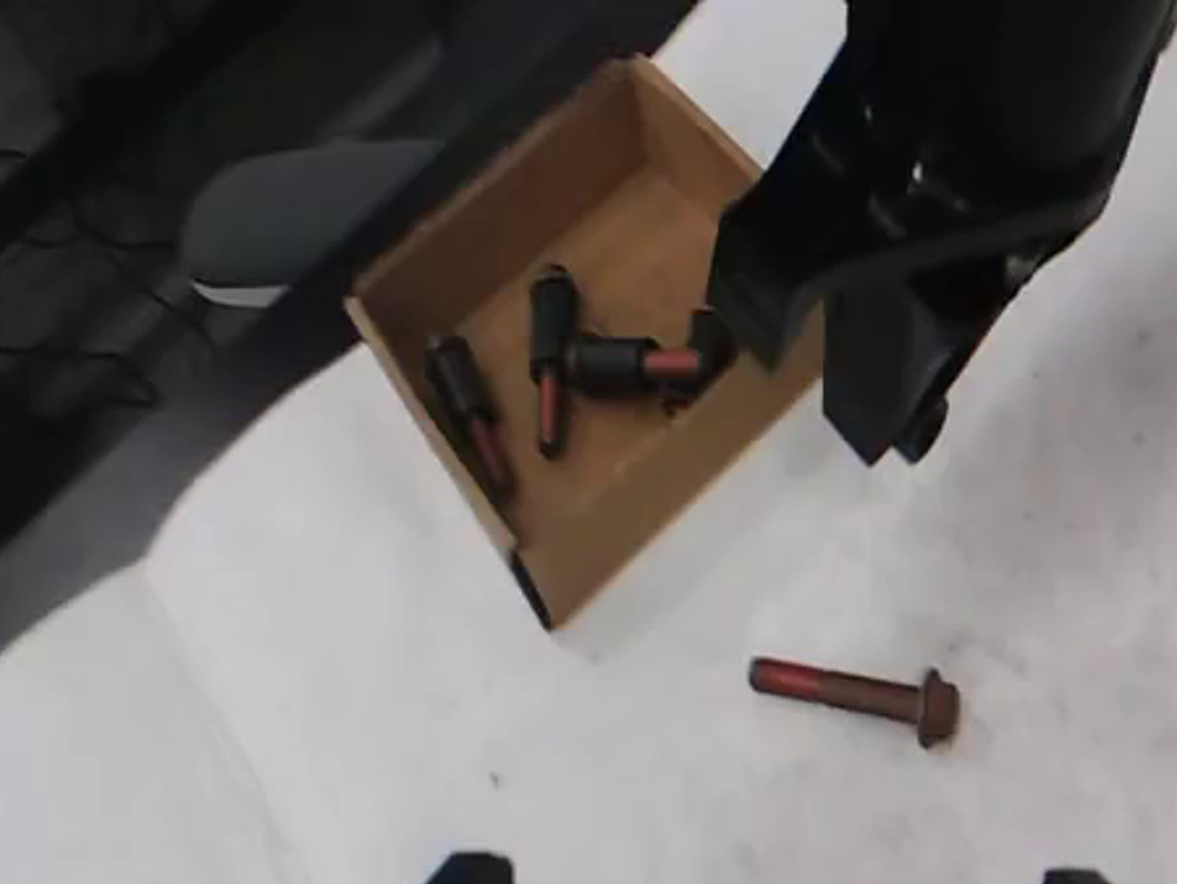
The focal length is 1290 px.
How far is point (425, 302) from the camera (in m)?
0.497
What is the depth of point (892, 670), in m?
0.388
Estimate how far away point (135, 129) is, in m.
1.701
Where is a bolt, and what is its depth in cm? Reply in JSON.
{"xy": [853, 696], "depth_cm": 37.8}
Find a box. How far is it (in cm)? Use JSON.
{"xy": [609, 539], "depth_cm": 41.1}
